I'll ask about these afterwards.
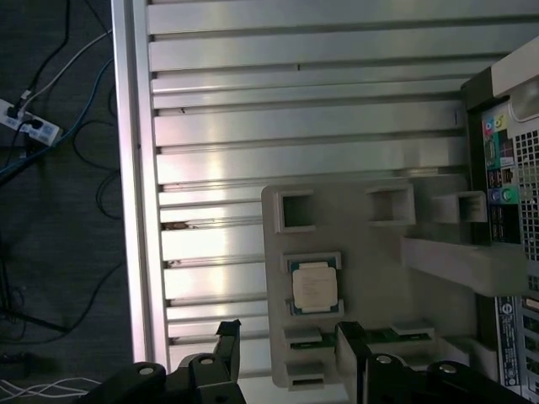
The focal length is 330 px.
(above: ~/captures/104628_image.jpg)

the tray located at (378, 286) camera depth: 34 cm.
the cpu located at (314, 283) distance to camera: 33 cm.
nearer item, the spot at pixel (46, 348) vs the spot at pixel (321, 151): The spot at pixel (321, 151).
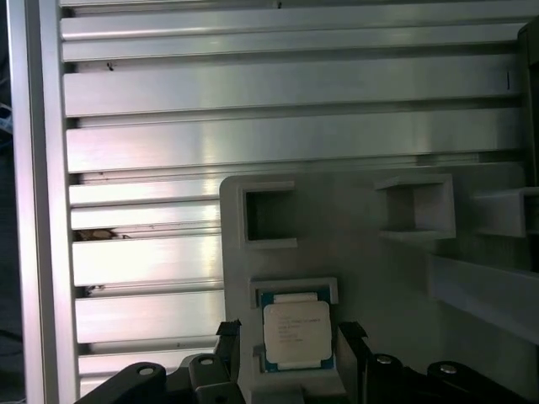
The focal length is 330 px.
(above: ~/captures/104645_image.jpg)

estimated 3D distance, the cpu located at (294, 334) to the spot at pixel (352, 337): 9 cm.
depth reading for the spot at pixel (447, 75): 24 cm.
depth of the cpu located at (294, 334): 21 cm.
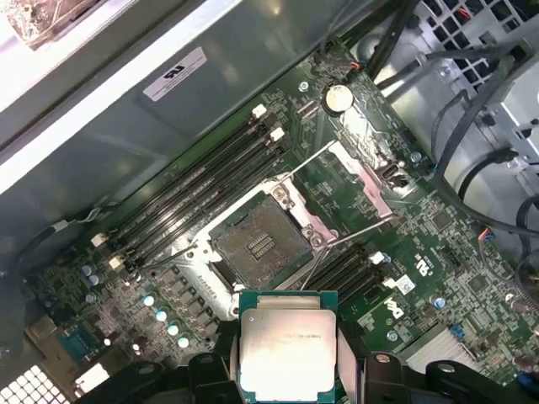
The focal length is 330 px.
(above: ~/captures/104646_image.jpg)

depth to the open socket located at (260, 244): 26 cm.
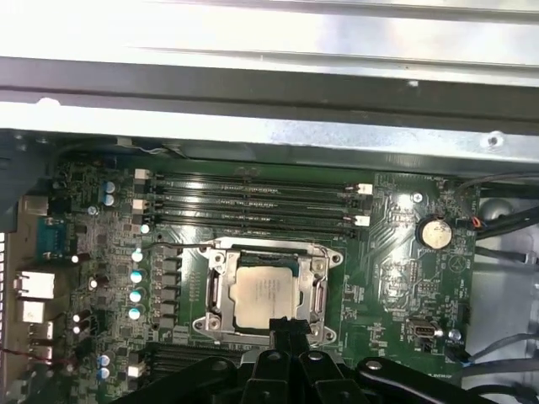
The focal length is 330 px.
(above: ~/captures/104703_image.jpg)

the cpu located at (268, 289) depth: 23 cm.
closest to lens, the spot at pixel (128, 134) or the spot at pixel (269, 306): The spot at pixel (128, 134).
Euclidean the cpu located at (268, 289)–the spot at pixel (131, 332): 11 cm.
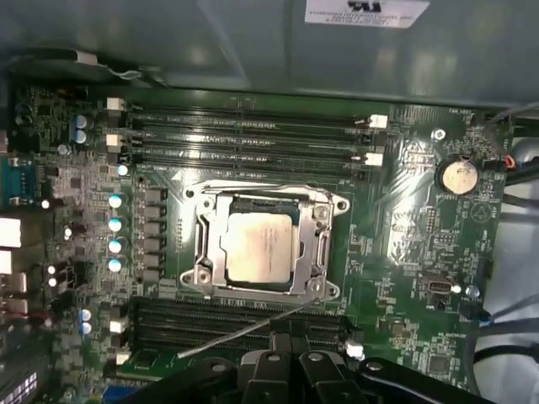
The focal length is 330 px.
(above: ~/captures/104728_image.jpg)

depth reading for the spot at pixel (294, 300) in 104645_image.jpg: 21 cm.
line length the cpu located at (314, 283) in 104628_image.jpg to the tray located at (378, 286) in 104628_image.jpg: 7 cm.
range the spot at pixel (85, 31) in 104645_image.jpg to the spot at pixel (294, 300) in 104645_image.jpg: 24 cm.
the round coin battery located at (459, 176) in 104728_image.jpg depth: 20 cm.
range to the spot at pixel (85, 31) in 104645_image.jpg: 23 cm.
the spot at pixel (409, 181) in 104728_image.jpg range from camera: 20 cm.
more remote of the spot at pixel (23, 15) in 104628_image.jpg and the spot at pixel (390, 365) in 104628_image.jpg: The spot at pixel (23, 15) in 104628_image.jpg.
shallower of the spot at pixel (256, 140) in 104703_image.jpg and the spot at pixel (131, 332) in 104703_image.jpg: The spot at pixel (256, 140) in 104703_image.jpg.
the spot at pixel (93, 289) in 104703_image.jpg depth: 24 cm.
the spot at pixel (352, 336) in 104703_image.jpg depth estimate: 24 cm.
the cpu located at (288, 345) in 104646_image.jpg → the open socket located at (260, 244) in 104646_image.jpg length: 12 cm.
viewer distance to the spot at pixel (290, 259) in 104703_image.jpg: 24 cm.
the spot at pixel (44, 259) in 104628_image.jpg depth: 114 cm.
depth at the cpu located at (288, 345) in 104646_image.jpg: 14 cm.
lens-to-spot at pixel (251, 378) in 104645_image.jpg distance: 22 cm.
